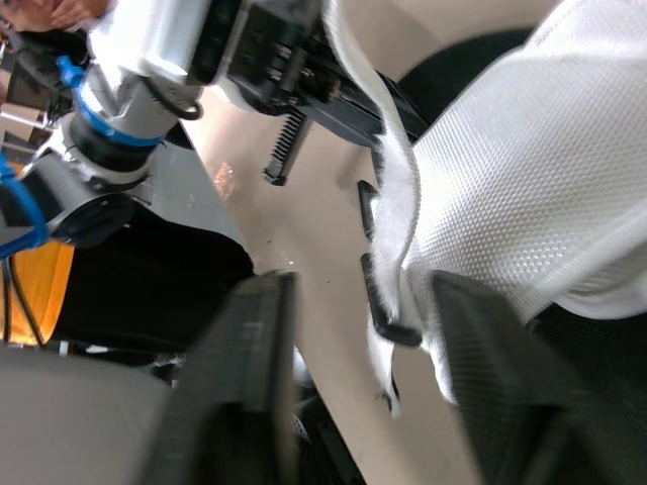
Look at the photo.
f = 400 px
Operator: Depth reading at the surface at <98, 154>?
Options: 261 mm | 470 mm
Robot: 261 mm
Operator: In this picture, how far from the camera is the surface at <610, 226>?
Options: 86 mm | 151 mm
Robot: 86 mm
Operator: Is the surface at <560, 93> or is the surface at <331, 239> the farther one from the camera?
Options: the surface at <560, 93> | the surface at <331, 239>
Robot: the surface at <331, 239>
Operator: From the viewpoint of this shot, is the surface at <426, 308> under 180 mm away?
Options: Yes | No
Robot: Yes
